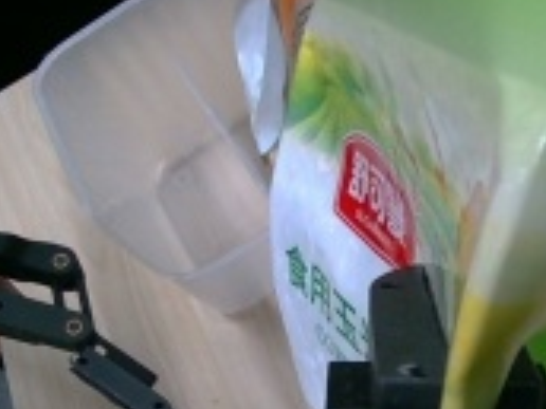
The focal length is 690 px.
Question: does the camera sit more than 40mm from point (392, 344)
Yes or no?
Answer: yes

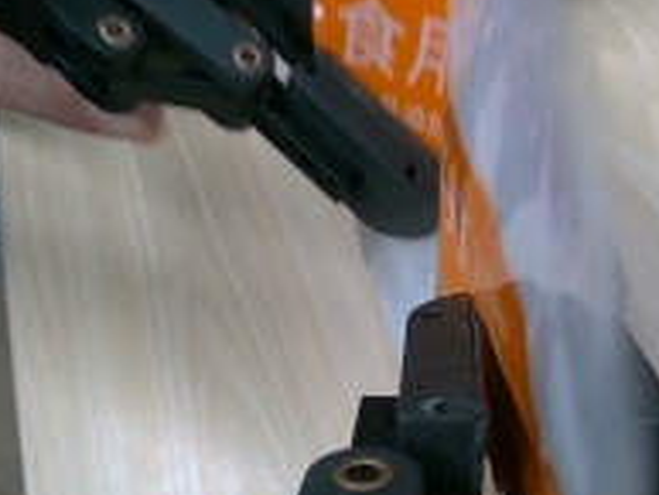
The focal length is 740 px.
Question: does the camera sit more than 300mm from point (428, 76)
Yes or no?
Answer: no

